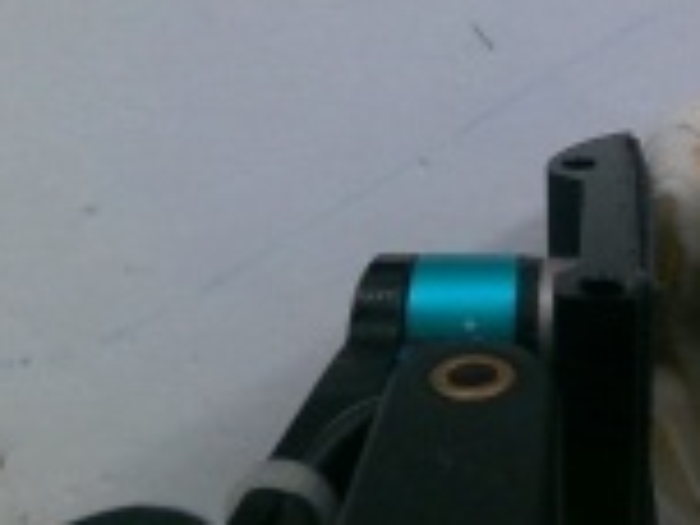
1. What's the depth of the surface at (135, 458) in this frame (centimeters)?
12.8 cm
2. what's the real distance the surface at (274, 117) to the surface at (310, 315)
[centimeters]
3.2 cm
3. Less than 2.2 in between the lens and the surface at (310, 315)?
No
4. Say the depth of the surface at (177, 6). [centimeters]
16.0 cm
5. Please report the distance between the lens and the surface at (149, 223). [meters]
0.142 m
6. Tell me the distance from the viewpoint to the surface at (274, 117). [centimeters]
14.8 cm
